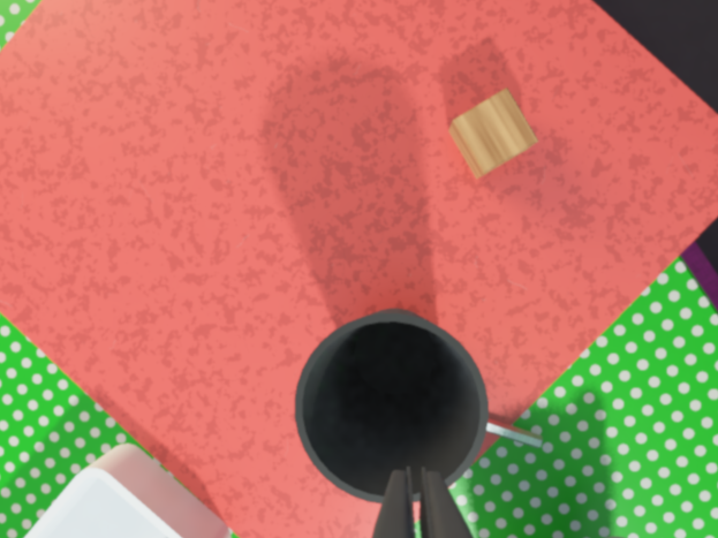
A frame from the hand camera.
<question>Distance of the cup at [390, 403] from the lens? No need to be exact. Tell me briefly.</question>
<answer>Its depth is about 299 mm.</answer>
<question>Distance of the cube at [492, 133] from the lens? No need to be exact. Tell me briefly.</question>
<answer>Its depth is about 277 mm.</answer>
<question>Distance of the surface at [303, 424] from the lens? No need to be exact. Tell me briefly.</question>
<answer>Its depth is about 212 mm.</answer>
